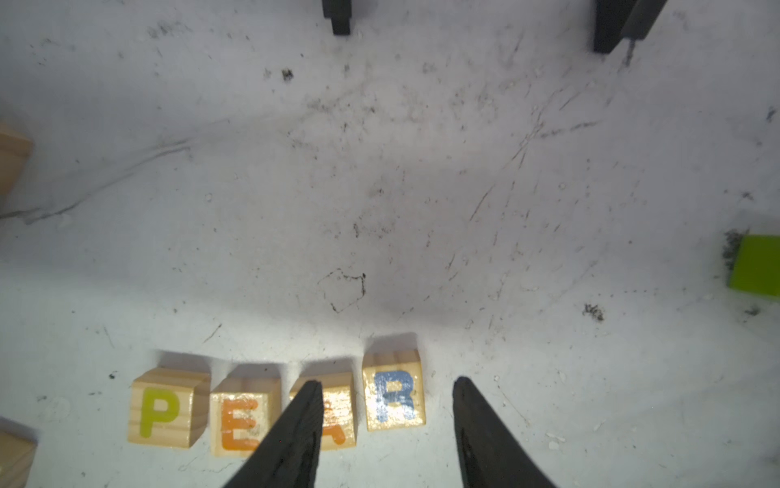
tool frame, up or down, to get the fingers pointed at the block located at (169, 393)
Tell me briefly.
It's down.
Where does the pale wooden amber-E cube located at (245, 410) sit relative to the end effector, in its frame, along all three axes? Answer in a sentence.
Move 0.069 m to the left, 0.040 m down and 0.021 m forward.
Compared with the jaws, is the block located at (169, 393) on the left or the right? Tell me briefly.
Left.
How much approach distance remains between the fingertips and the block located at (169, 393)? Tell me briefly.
Approx. 0.023 m.
